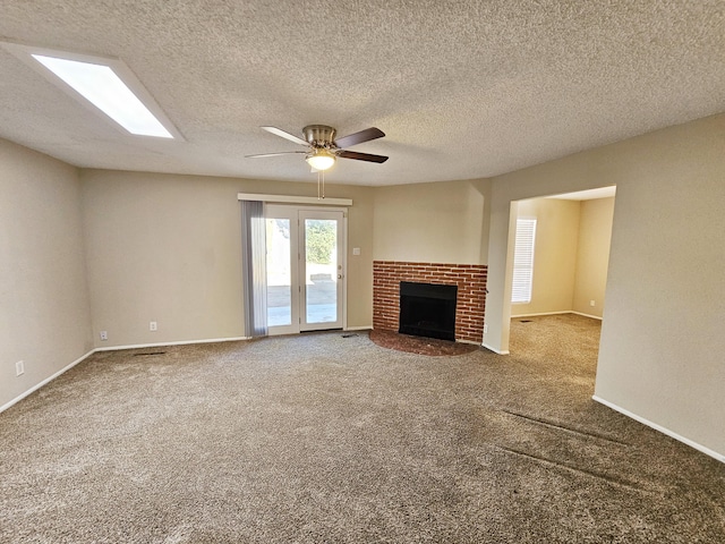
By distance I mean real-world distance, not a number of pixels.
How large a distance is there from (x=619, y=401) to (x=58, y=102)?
5024 millimetres

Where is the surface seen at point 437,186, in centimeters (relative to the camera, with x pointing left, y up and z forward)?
(-116, 132, 480)

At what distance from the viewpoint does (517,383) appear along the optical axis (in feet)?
11.1

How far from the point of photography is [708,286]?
2.26m

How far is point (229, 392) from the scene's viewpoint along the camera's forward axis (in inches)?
123

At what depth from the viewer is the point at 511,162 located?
3543mm

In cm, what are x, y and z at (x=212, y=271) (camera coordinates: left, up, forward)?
(221, 1, 459)

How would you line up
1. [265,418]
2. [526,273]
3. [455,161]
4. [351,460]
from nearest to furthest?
[351,460] → [265,418] → [455,161] → [526,273]

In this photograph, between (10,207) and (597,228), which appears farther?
(597,228)

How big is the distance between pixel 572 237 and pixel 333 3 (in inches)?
272

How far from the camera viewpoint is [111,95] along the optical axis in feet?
7.14

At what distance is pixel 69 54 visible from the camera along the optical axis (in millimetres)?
1543

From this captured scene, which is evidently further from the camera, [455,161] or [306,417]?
[455,161]

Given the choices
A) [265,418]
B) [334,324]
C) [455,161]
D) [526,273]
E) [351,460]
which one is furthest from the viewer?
[526,273]

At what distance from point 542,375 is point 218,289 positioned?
444 centimetres

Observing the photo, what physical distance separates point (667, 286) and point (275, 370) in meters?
3.80

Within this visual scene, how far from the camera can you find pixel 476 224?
15.0 feet

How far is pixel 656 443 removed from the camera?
2377 millimetres

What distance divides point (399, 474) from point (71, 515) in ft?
6.12

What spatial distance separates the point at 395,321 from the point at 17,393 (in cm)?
449

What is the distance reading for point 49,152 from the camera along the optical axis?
3266 millimetres

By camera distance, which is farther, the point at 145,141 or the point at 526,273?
the point at 526,273

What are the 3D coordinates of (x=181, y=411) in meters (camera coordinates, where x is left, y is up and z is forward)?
(1.60, -1.24, 2.76)
